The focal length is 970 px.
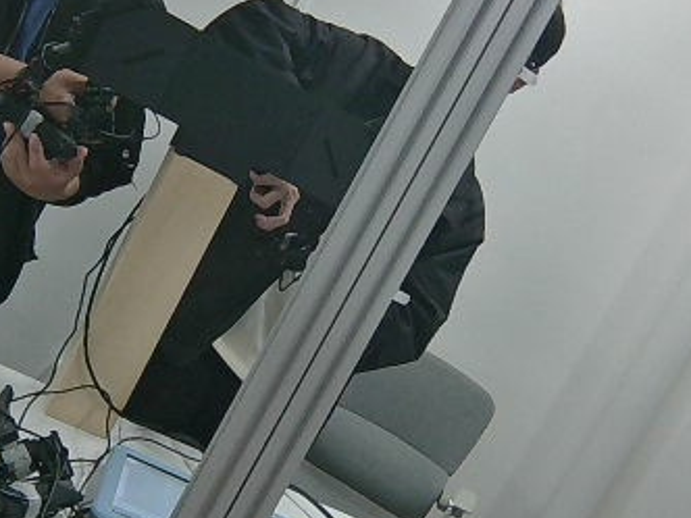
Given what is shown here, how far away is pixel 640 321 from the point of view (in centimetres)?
289.5

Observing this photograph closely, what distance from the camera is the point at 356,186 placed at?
0.681 metres

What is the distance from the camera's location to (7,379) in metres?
1.327

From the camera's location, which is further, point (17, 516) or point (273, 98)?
point (273, 98)

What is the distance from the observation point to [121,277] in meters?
1.266

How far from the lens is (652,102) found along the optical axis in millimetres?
2768

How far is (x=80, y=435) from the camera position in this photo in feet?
4.158

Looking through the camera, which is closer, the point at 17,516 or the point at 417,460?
the point at 17,516

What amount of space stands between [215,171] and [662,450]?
5.882 ft

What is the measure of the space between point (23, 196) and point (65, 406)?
1.520 feet

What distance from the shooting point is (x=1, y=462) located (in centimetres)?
100.6

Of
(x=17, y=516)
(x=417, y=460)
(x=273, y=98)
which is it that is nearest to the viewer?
(x=17, y=516)

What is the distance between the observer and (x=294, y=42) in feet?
5.065

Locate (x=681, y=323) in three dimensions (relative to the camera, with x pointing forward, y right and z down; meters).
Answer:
(2.608, 0.881, 0.171)

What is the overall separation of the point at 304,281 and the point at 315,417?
3.95 inches

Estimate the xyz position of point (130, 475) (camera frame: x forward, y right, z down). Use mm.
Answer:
(1166, -264, 265)

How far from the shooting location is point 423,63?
26.38 inches

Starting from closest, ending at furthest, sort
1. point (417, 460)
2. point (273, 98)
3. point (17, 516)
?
point (17, 516), point (273, 98), point (417, 460)

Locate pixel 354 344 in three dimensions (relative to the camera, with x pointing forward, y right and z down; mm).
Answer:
(696, 7, 61)

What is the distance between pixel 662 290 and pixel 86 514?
7.214ft

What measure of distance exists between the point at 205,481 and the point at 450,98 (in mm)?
326

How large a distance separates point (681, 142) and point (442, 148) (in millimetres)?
2317
